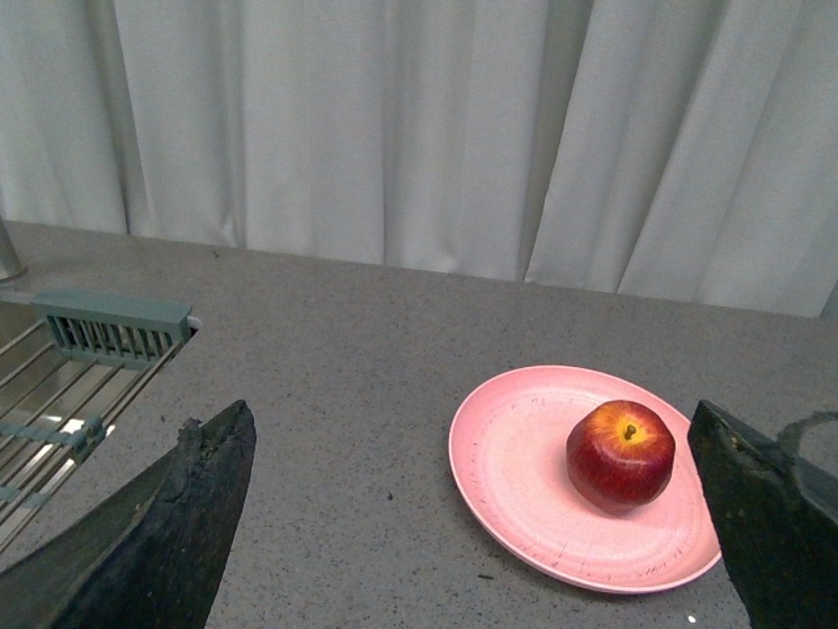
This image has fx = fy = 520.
For alignment with the plate @ <511, 426>, is a rightward move of the end effector required? Answer yes or no.
Yes.
Lateral offset, tool tip to the apple @ <621, 446>? (Unit: cm)
13.8 cm right.
How much more forward travel do the fingers need to be level with the apple @ <621, 446>? (Unit: cm)
20.5 cm.
